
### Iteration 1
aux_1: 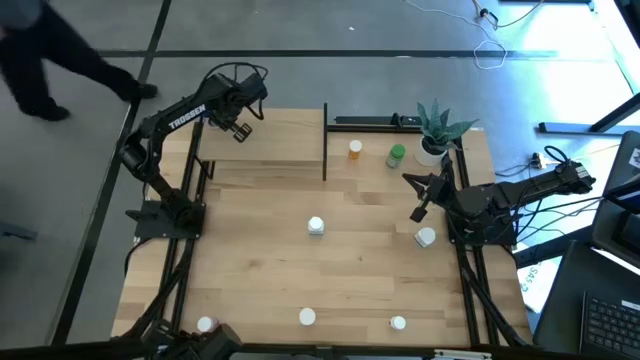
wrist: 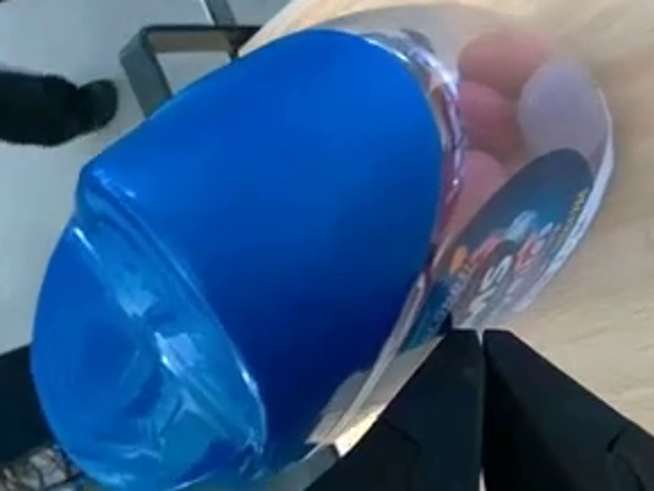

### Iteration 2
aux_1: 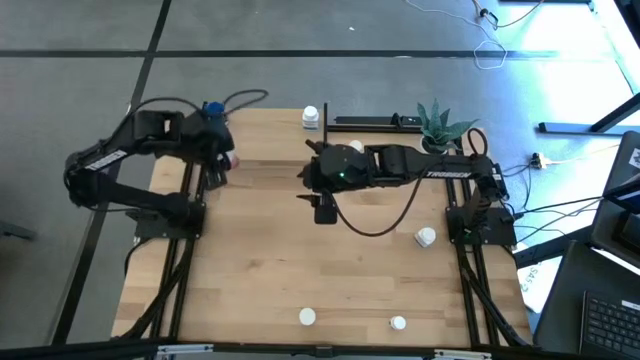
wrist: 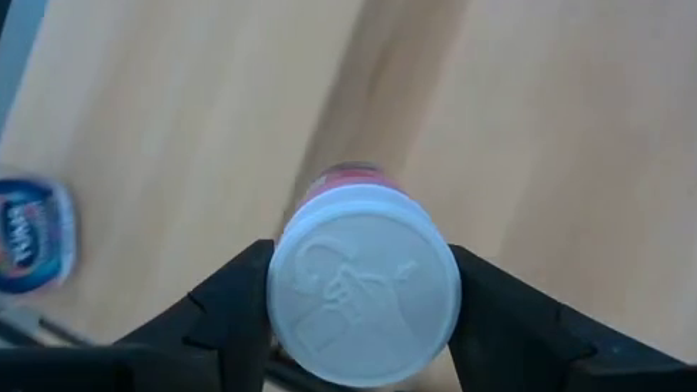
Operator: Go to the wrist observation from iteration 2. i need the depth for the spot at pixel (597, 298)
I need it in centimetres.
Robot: 35.9
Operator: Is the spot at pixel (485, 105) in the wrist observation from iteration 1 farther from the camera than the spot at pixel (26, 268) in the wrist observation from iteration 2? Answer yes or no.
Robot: no
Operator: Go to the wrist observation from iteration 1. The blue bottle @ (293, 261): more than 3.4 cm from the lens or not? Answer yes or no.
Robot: yes
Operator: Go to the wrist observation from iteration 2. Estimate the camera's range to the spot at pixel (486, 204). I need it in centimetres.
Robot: 37.5
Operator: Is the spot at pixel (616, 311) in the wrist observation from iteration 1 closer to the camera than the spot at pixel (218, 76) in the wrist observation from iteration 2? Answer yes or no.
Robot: yes
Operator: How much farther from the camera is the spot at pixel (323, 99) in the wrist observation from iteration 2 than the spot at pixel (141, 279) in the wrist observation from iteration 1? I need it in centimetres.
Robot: 16.0
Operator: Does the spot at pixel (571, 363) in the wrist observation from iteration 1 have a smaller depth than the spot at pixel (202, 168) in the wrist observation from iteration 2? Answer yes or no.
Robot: yes
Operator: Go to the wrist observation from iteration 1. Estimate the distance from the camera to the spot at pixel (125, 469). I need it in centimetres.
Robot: 9.5
